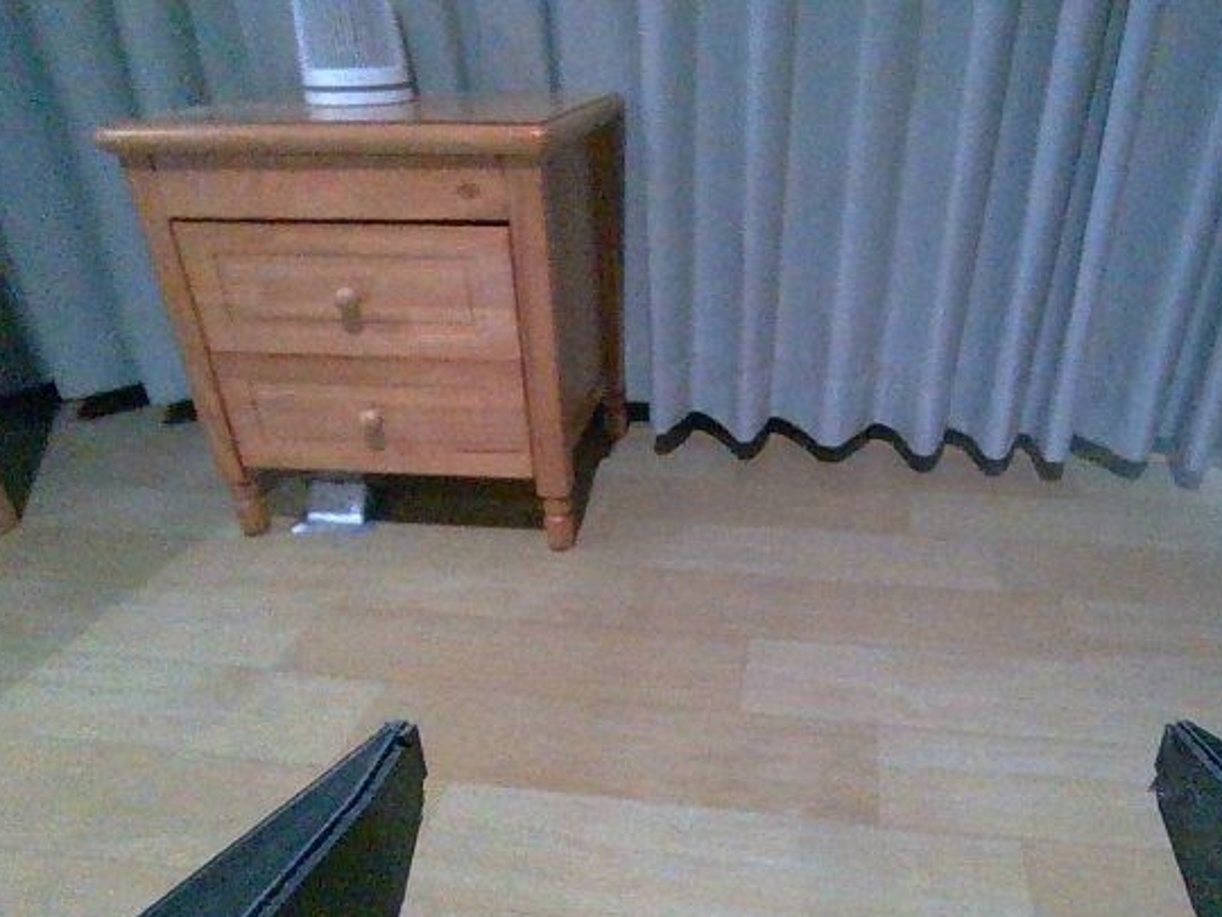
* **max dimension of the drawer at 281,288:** 14.0 in
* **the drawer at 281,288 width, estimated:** 5.4 in
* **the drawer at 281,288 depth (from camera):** 37.6 in
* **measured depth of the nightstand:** 37.0 in
